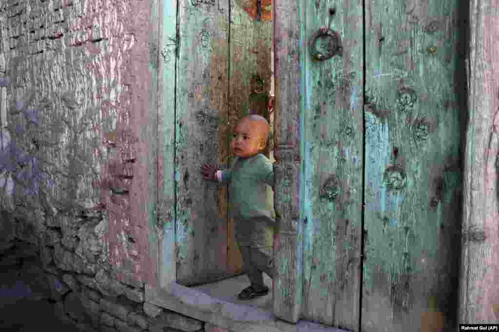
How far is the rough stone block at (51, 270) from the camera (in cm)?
350.4
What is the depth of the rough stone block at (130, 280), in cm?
274.6
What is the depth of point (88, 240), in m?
3.04
